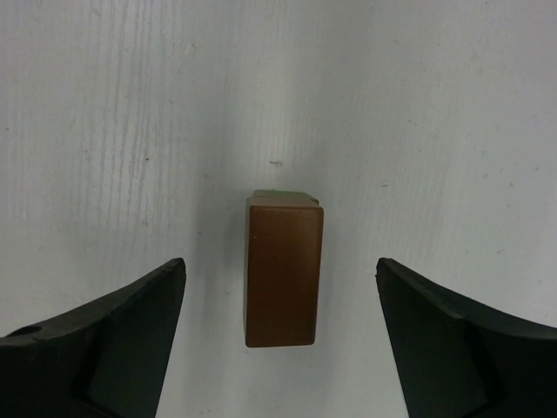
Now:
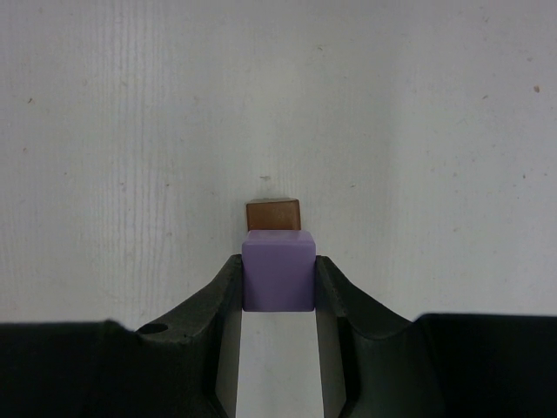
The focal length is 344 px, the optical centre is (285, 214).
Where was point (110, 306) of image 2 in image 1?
[62, 307]
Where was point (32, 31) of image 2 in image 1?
out of view
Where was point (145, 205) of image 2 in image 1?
[116, 183]
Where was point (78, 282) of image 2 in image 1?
[20, 273]
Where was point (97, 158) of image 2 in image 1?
[53, 113]
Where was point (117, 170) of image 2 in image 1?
[81, 132]
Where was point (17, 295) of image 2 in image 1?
out of view
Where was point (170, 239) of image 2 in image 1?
[145, 230]
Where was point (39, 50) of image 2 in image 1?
out of view
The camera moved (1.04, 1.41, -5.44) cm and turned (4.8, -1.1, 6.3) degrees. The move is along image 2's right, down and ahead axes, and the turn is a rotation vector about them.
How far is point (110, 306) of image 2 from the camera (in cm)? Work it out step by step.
Match in image 1: (62, 307)
Lens distortion: small
Without the rotation = (62, 307) rotated by (-4.8, 1.1, -6.3) degrees = (78, 362)
Disparity in y = 362 - 306 = 56 px
Pixels from centre = 362 - 214 = 148 px
Depth = (focal length × move down - pixels from centre × move ahead) / disparity = (344 × 1.41 - 148 × (-5.44)) / 56 = (485.04 - (-805.12)) / 56 = 1290.16 / 56 = 23.0 cm
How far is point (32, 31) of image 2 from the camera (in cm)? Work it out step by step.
Match in image 1: out of view, so can't triangulate
Estimated depth ≈ 21.3 cm
